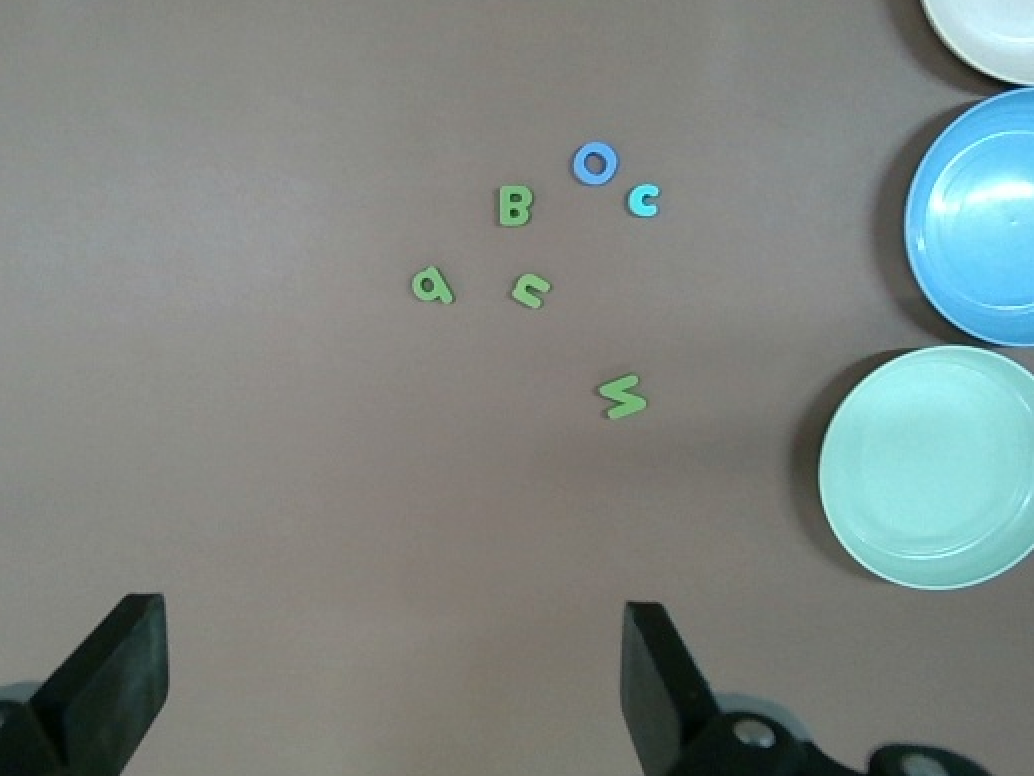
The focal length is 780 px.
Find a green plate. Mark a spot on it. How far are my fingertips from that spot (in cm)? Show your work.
Where the fingertips would meet: at (395, 639), depth: about 16.4 cm
Green plate: at (947, 447), depth: about 62.7 cm
Forward = object depth - fingertip depth = 62.7 - 16.4 = 46.3 cm
Right of the fingertips: about 42.0 cm
Down from the fingertips: about 2.0 cm
Total distance = sqrt(forward^2 + right^2 + down^2) = sqrt(46.3^2 + 42.0^2 + 2.0^2) = 62.5 cm
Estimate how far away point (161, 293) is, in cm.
62.9
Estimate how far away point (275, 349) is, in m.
0.632
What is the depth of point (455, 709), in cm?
66.1
